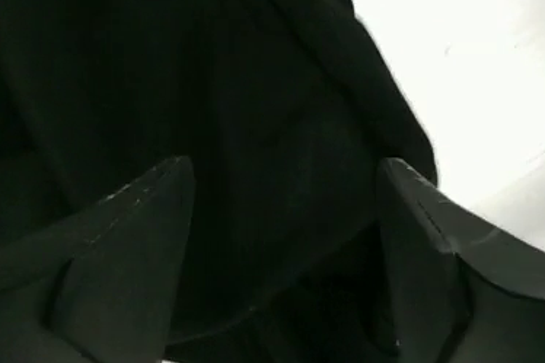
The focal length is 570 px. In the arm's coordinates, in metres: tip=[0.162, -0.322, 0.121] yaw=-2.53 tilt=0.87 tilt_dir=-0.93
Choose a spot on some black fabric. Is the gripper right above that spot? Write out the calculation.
Black fabric: at (137, 13)
Going straight down, the gripper lands at: (301, 154)
Error right in the picture ≈ -0.051 m
Error up in the picture ≈ 0.047 m
Picture right, in the arm's axes = (cos(yaw), sin(yaw)) = (cos(-2.53), sin(-2.53)) = (-0.819, -0.574)
Picture up, in the arm's axes = (-sin(yaw), cos(yaw)) = (0.574, -0.819)
Move = error right × picture right + error up × picture up = -0.051 × (-0.819, -0.574) + 0.047 × (0.574, -0.819) = (0.069, -0.009) m
New position = tip + move = (0.162, -0.322) + (0.069, -0.009) = (0.231, -0.331) m
Distance to move = √(0.069² + (-0.009)²) = 0.070 m
Lined up (within 0.02 m)? 0.070 ≥ 0.02, so no
